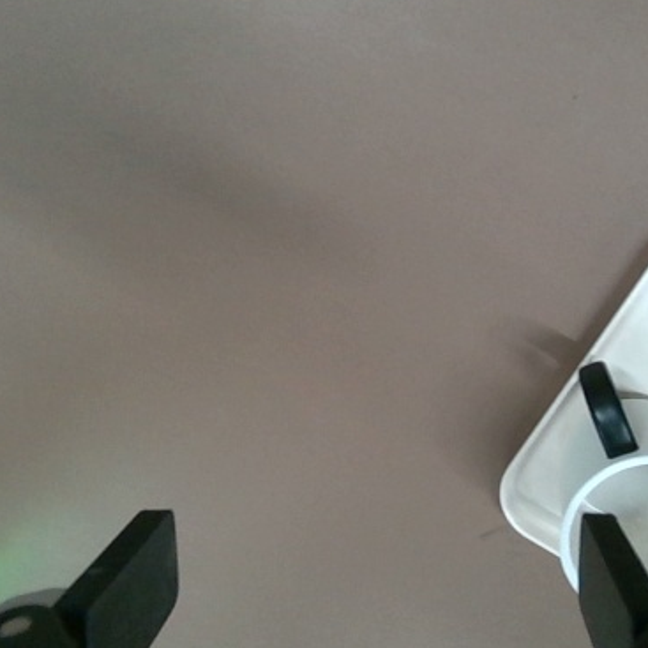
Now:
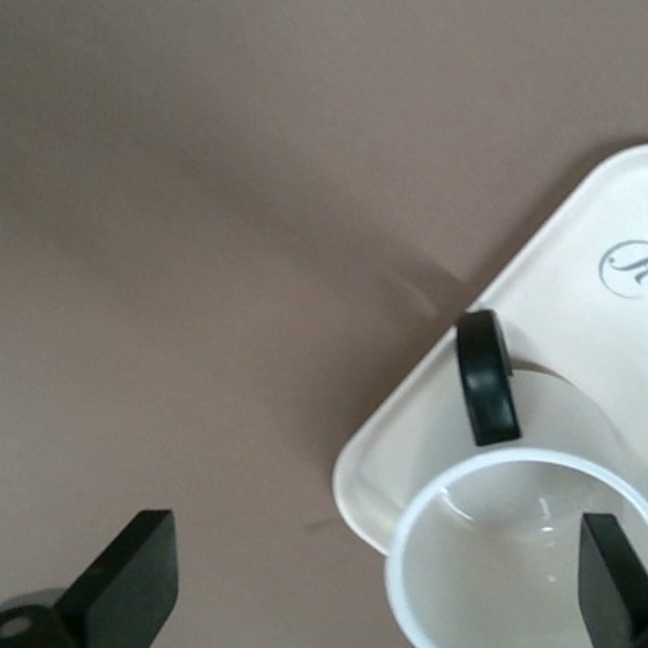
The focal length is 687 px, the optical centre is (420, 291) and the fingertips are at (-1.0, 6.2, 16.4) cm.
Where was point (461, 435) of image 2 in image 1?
[595, 452]
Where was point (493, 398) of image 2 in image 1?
[615, 424]
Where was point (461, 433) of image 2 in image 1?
[595, 450]
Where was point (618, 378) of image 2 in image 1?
out of view
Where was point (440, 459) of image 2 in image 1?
[582, 472]
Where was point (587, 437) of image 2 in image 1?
out of view
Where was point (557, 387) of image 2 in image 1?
out of view
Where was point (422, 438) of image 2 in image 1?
[563, 457]
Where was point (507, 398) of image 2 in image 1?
[624, 422]
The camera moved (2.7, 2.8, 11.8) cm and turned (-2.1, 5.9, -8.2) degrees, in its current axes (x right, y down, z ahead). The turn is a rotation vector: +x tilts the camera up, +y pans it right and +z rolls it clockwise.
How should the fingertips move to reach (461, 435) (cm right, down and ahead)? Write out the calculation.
Match in image 1: (595, 452)
Lens distortion: small
Without the rotation = (595, 452) rotated by (2.1, -5.9, 8.2) degrees = (498, 441)
Disparity in x = 498 - 461 = 37 px
Pixels from centre = 498 - 420 = 78 px
Depth = (focal length * move right - pixels from centre * move ahead) / disparity = (687 * 2.7 - 78 * 11.8) / 37 = (1854.9 - 920.4) / 37 = 934.5 / 37 = 25.3 cm
Right of the camera = (x - centre x) * depth / focal length = (461 - 420) * 25.3 / 687 = 1.5 cm
Down from the camera = (y - centre y) * depth / focal length = (435 - 291) * 25.3 / 687 = 5.3 cm
From the fingertips = (right, down, depth) - fingertips = (1.5, 5.3, 25.3) - (-1.0, 6.2, 16.4) = (2.5, -0.9, 8.9) cm
Between the fingers? no
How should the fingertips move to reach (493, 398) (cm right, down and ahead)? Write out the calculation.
Match in image 1: (615, 424)
Lens distortion: small
Without the rotation = (615, 424) rotated by (2.1, -5.9, 8.2) degrees = (521, 416)
Disparity in x = 521 - 493 = 28 px
Pixels from centre = 521 - 420 = 101 px
Depth = (focal length * move right - pixels from centre * move ahead) / disparity = (687 * 2.7 - 101 * 11.8) / 28 = (1854.9 - 1191.8) / 28 = 663.1 / 28 = 23.7 cm
Right of the camera = (x - centre x) * depth / focal length = (493 - 420) * 23.7 / 687 = 2.5 cm
Down from the camera = (y - centre y) * depth / focal length = (398 - 291) * 23.7 / 687 = 3.7 cm
From the fingertips = (right, down, depth) - fingertips = (2.5, 3.7, 23.7) - (-1.0, 6.2, 16.4) = (3.5, -2.5, 7.3) cm
Between the fingers? no
